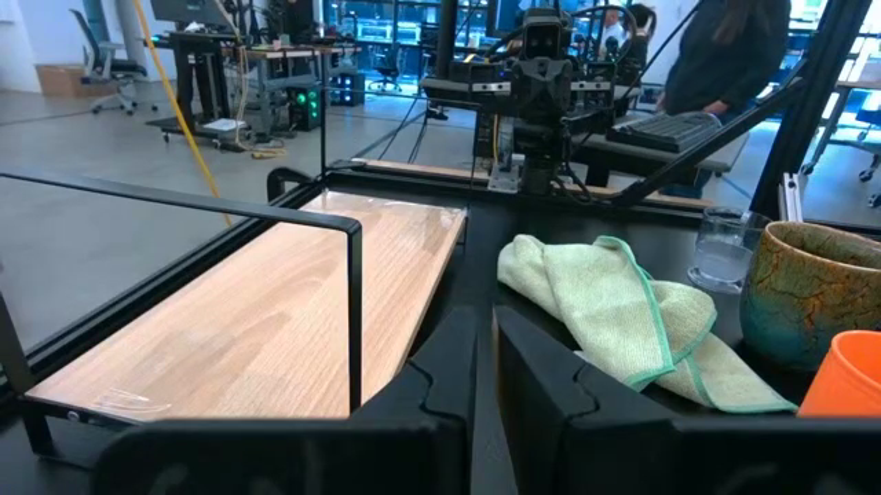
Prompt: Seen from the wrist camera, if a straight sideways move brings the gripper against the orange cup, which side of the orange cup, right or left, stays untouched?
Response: Right

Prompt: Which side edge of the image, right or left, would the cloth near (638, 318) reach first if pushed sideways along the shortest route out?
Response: Right

